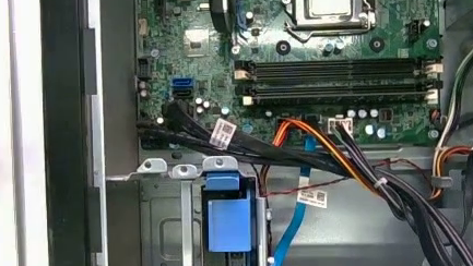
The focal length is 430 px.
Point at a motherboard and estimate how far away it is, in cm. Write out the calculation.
Pixel: (275, 14)
Endpoints: (138, 28), (438, 28)
Span in the image = 438 - 138 = 300 px
Physical span ≈ 24.4 cm
Depth = focal length · physical span / span in the image = 430 · 24.4 / 300 = 35.0 cm
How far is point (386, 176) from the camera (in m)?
0.300
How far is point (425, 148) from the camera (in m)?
0.357
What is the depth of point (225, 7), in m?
0.289
